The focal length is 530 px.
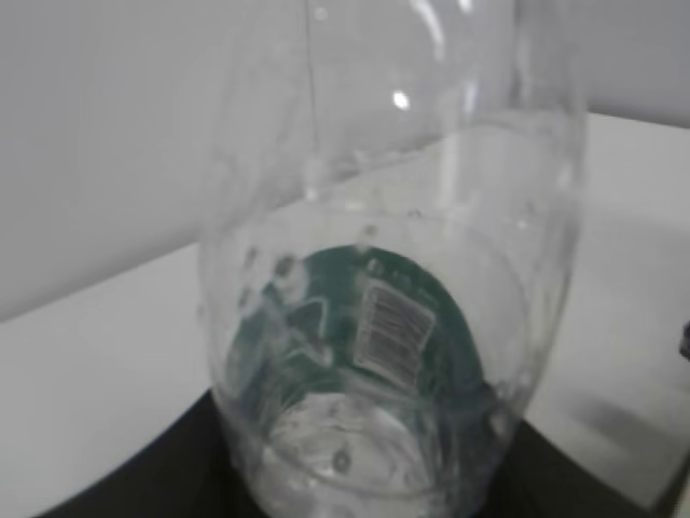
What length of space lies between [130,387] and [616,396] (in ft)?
0.82

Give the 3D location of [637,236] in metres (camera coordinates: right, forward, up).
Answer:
(0.224, 0.410, 0.003)

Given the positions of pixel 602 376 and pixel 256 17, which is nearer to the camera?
pixel 602 376

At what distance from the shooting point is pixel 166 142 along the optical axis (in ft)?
1.33

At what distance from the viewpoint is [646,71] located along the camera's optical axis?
64.8cm

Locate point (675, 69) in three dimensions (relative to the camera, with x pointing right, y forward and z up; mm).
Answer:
(386, 625, 200)

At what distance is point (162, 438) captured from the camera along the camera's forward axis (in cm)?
8.4

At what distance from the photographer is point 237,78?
0.41 metres

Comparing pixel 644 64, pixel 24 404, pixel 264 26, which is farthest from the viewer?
pixel 644 64

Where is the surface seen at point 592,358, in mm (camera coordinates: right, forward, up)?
(135, 292, -64)

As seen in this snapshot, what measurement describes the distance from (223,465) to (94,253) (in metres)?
0.35

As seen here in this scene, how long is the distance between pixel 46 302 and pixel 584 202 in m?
0.44

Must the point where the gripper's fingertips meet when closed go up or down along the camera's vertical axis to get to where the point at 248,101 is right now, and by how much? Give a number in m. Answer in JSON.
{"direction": "up", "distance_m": 0.137}

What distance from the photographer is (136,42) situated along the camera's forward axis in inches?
14.47

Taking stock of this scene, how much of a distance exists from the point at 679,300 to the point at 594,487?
0.32m

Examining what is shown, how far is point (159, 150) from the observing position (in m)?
0.40

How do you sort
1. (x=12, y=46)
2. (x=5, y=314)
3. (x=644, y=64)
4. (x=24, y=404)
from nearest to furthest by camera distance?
(x=24, y=404) → (x=12, y=46) → (x=5, y=314) → (x=644, y=64)

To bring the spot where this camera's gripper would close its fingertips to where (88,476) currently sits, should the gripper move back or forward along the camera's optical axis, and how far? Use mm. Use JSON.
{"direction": "forward", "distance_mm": 116}

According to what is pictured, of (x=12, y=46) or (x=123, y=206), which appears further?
(x=123, y=206)

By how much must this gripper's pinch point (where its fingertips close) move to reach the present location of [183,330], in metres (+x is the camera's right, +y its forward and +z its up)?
(-0.102, 0.208, -0.024)

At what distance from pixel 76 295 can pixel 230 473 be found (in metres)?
0.33

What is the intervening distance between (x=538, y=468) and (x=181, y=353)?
0.871ft

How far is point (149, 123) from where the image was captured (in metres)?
0.39

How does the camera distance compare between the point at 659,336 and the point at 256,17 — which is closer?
the point at 659,336

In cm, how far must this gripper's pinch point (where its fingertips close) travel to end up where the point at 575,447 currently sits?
16.9

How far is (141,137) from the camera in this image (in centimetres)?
39.1

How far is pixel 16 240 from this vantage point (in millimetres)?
353
